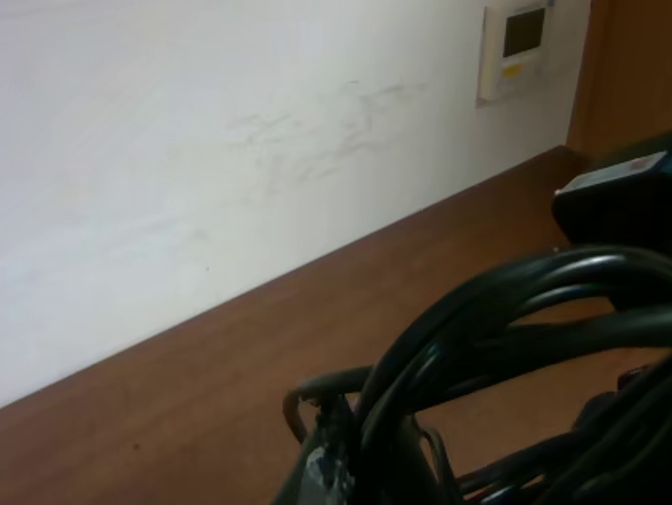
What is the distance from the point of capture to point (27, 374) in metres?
0.517

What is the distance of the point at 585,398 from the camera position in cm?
46.4

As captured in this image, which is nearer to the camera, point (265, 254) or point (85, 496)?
point (85, 496)

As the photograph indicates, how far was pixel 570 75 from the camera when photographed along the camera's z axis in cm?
79.5

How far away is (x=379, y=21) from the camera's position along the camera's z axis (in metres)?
0.555

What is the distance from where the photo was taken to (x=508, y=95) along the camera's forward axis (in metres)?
0.728

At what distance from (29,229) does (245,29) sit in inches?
10.12

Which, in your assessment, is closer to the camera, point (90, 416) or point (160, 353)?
point (90, 416)

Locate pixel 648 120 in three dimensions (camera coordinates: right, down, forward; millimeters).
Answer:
(479, -202, 753)

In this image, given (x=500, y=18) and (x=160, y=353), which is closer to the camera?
(x=160, y=353)

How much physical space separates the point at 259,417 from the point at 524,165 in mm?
589

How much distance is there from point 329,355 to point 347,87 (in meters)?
0.291

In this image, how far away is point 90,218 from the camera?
1.583 ft

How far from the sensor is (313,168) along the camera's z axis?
59.8cm

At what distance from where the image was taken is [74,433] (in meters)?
0.486

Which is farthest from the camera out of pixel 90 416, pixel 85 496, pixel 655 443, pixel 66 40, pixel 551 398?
pixel 90 416

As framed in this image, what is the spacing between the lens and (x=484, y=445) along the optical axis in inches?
17.32

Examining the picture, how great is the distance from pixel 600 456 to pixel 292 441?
1.226 ft

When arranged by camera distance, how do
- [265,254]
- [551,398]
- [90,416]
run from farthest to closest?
[265,254]
[90,416]
[551,398]

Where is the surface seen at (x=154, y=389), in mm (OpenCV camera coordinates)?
(-176, 133, 520)

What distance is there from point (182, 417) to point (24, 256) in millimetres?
198

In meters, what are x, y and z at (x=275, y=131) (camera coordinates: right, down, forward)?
(-0.062, -0.126, 0.548)

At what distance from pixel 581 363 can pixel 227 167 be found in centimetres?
40.7
